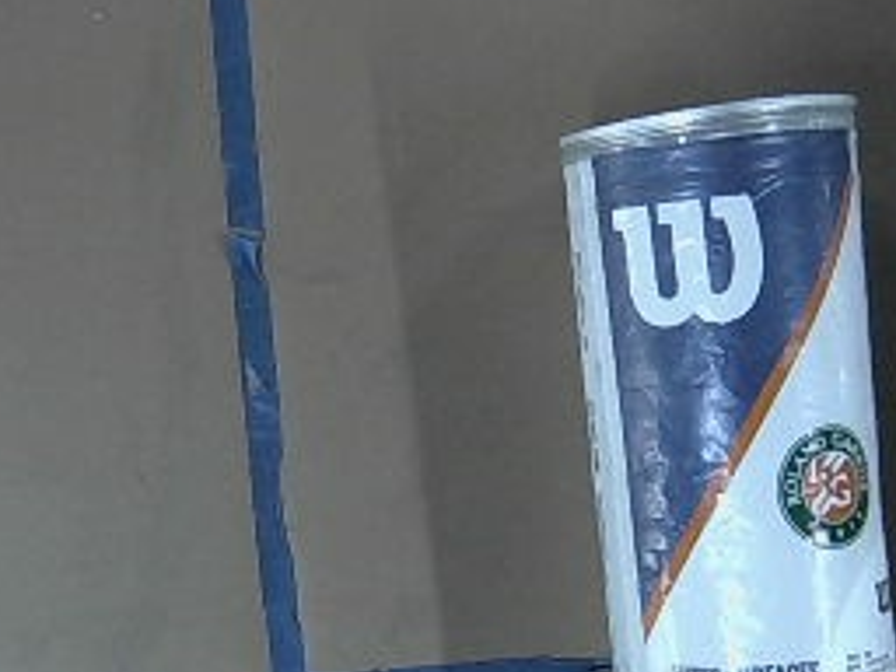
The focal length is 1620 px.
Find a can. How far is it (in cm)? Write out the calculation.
Location: (712, 215)
Edges: (602, 535), (881, 508)
Size in the image = √((881 - 602)² + (535 - 508)²) = 280 px
Actual size ≈ 7.0 cm
Distance = focal length × actual size / size in the image = 1620 × 7.0 / 280 = 40.5 cm
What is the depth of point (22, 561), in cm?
46.7
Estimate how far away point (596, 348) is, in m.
0.421
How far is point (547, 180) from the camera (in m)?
0.462
